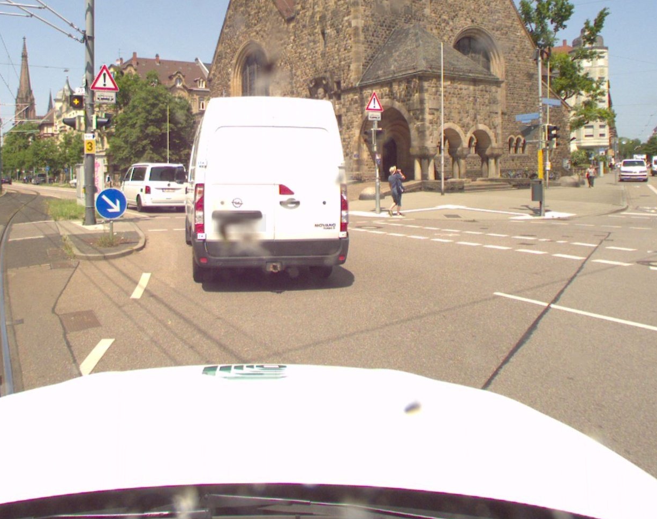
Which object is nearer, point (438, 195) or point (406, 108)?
point (438, 195)

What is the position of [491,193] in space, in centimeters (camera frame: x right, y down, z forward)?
(838, -359, 2918)

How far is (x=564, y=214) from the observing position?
20.4m

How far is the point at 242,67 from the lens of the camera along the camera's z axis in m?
45.4

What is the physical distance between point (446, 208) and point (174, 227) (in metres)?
12.2

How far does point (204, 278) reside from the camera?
6.31m

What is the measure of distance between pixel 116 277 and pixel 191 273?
109cm

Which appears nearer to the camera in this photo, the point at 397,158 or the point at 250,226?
the point at 250,226

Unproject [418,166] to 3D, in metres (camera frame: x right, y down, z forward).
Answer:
(5.01, -5.37, 30.70)

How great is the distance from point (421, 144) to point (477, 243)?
1946 cm

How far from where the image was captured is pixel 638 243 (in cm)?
1242

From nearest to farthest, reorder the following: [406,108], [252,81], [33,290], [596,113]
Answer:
[33,290]
[406,108]
[252,81]
[596,113]

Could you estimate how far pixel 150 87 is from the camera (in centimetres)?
5045

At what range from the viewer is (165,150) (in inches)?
1951

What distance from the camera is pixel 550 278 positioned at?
809 cm

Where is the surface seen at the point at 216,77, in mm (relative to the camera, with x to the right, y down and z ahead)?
(-11087, -17661, 48479)

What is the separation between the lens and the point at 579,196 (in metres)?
28.3

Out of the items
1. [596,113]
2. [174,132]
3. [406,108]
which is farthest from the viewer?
[596,113]

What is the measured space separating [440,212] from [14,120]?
3383 centimetres

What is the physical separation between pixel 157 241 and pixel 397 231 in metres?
6.31

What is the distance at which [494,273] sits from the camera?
836 cm

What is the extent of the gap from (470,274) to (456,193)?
2172 cm
